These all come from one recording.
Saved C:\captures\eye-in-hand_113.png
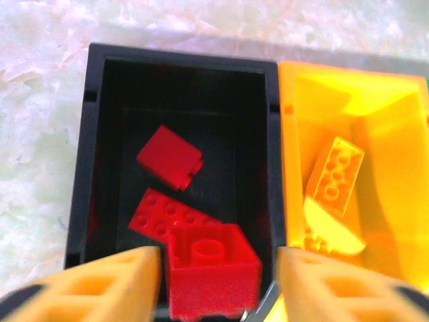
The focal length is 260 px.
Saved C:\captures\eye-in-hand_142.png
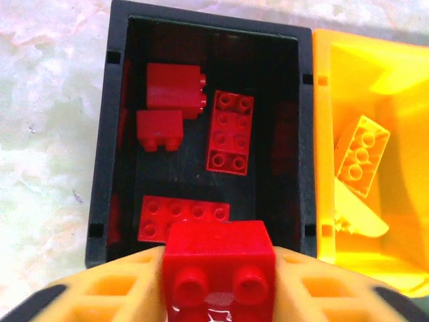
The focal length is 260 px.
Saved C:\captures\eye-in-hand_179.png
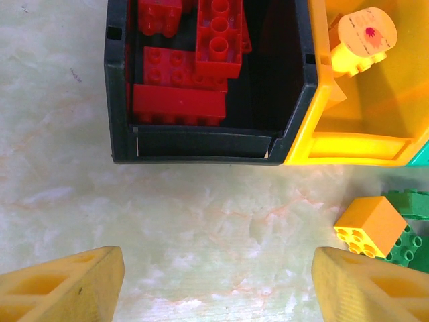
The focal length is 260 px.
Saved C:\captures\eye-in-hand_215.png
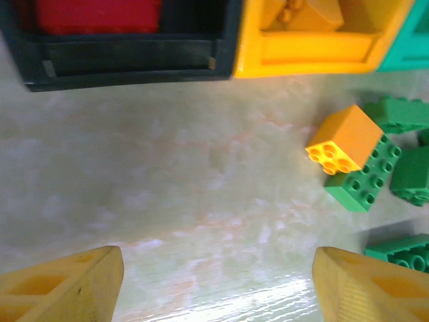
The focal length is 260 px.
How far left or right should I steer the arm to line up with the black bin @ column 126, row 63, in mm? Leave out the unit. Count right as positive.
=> -53
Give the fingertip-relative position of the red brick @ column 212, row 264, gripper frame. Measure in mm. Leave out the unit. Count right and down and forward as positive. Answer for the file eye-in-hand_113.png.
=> (-2, 3, -7)
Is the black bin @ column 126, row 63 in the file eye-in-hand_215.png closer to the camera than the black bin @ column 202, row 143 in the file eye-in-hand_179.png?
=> Yes
